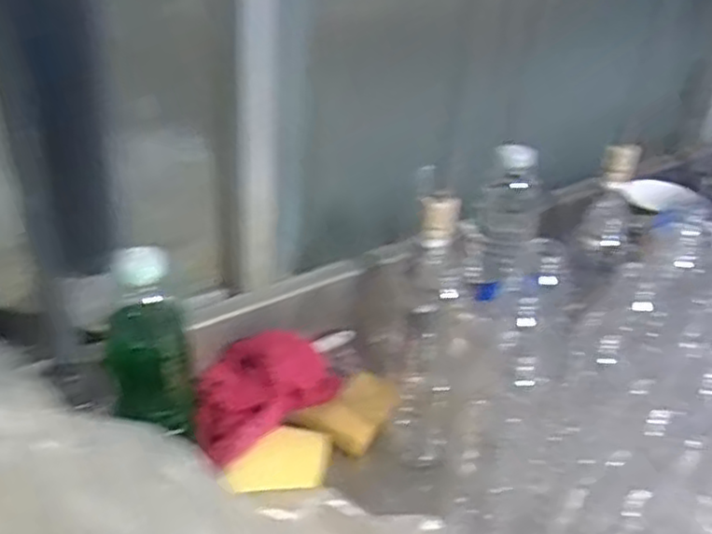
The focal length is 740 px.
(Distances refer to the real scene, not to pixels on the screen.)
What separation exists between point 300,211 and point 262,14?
0.716 ft

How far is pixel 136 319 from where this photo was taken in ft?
1.739

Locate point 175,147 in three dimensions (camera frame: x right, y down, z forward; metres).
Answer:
(-0.164, -0.109, 0.675)

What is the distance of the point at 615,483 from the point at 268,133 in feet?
1.370

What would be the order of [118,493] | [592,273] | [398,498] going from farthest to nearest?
[398,498]
[592,273]
[118,493]

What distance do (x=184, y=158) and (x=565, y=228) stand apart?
424 mm

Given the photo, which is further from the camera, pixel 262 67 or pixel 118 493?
pixel 262 67

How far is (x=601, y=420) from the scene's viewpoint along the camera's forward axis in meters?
0.595

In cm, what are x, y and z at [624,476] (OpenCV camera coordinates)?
(21.5, 16.7, 58.4)

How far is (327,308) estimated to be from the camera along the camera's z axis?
0.734 meters

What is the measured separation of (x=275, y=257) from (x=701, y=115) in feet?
1.963

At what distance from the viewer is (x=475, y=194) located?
733mm

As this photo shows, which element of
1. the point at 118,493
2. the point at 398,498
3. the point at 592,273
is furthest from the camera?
the point at 398,498

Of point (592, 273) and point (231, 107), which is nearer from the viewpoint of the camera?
point (592, 273)

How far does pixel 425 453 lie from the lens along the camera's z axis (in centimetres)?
65.2

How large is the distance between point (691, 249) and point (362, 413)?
316 mm

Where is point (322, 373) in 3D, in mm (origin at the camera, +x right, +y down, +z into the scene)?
(-29, 93, 643)

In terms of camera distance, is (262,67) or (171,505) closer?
(171,505)

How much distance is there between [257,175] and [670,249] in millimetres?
374

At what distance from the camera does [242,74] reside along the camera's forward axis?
2.074 ft

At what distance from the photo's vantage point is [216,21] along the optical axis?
0.613 metres

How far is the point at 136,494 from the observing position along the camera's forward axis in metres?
0.257

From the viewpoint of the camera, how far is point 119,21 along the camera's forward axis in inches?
24.09
